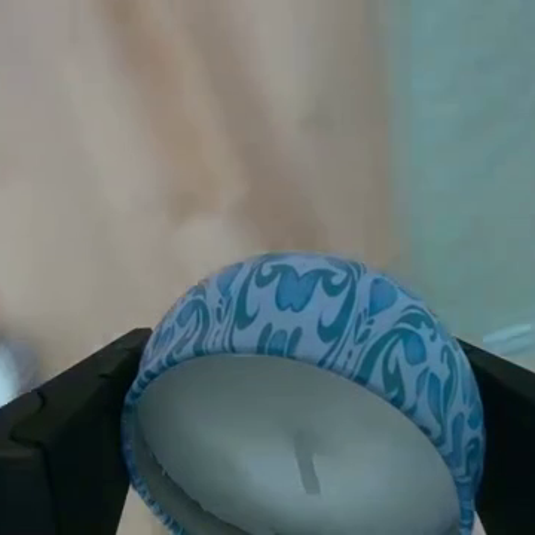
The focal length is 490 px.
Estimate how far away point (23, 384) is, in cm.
29.8
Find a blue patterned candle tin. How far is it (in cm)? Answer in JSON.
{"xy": [302, 388], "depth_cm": 8.2}
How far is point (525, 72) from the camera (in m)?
0.287
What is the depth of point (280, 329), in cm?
7.1
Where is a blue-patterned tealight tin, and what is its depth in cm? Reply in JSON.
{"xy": [306, 309], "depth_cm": 7.2}
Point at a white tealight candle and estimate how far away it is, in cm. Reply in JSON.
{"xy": [296, 458], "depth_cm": 9.2}
